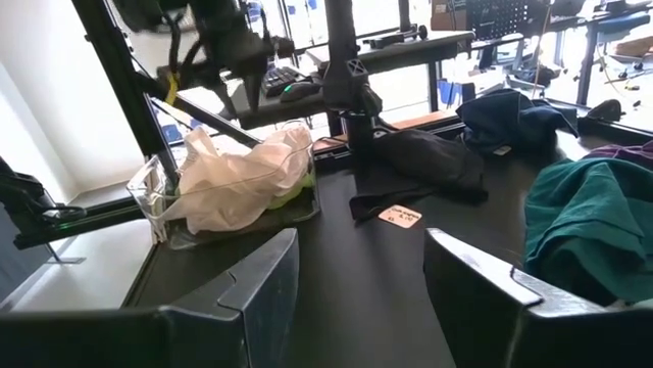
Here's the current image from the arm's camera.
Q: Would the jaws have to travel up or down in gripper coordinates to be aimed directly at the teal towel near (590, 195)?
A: down
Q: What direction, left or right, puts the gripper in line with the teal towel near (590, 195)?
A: right
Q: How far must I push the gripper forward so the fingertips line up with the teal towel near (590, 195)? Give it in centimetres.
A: 18.9
